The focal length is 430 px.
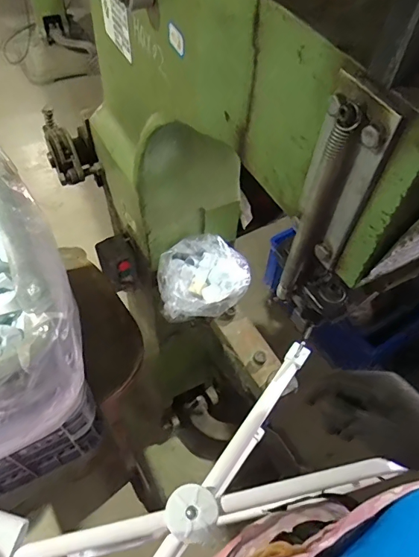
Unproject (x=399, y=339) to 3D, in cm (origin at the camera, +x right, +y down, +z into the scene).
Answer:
(68.8, 22.0, 157.5)

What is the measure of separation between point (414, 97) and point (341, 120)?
3.2 centimetres

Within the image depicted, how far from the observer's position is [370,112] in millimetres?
198

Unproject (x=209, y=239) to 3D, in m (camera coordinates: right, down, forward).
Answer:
(-0.001, -0.059, 0.655)

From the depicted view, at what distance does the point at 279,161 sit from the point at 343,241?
74 millimetres

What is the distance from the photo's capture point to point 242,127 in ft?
1.04

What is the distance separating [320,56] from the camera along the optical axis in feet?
0.72

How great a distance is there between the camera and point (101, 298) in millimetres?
927

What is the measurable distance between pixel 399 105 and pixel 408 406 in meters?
0.27

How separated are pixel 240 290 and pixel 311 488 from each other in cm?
30.9

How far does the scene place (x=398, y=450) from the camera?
1.185 feet

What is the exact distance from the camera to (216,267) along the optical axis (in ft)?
2.17

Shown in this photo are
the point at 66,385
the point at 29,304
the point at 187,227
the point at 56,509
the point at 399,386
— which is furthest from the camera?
the point at 56,509

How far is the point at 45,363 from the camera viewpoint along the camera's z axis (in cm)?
43.9

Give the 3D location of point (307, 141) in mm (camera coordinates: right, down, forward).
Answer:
(58, -82, 257)

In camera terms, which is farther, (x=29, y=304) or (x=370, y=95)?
(x=29, y=304)

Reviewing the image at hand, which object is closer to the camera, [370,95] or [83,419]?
[370,95]

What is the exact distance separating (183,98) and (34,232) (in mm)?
263

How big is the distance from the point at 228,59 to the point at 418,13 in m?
0.14

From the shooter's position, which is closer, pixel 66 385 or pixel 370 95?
pixel 370 95

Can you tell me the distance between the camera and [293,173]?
0.28 meters

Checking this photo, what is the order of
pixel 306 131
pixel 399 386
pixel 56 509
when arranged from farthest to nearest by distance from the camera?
1. pixel 56 509
2. pixel 399 386
3. pixel 306 131

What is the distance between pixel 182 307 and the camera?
64.1 centimetres
